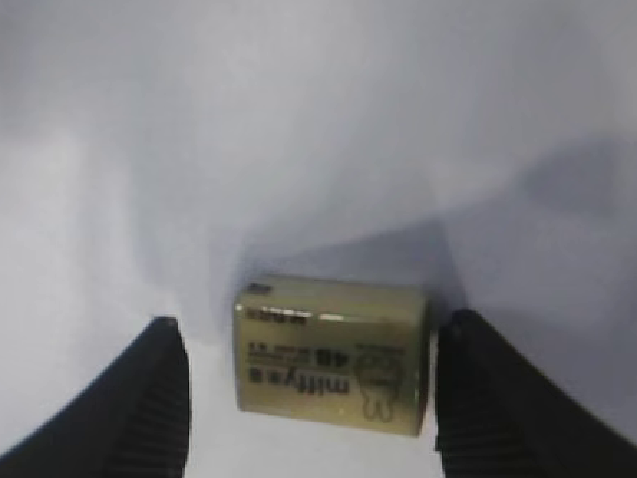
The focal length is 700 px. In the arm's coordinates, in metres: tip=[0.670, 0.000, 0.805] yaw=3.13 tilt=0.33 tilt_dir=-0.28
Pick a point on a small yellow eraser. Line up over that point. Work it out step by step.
Small yellow eraser: pixel (332, 359)
Where the gripper would land: (310, 335)
Offset right in the picture ≈ 0.006 m
Offset up in the picture ≈ 0.002 m
Picture right, in the arm's axes = (cos(yaw), sin(yaw)) = (cos(3.13), sin(3.13)) = (-1.000, 0.012)
Picture up, in the arm's axes = (-sin(yaw), cos(yaw)) = (-0.012, -1.000)
Move = offset right * picture right + offset up * picture up = 0.006 * (-1.000, 0.012) + 0.002 * (-0.012, -1.000) = (-0.006, -0.002) m
Target = tip + move = (0.670, 0.000) + (-0.006, -0.002) = (0.664, -0.002) m
Distance to move = sqrt((-0.006)^2 + (-0.002)^2) = 0.006 m
Lined up before the move (within 0.02 m)? 0.006 < 0.02, so yes
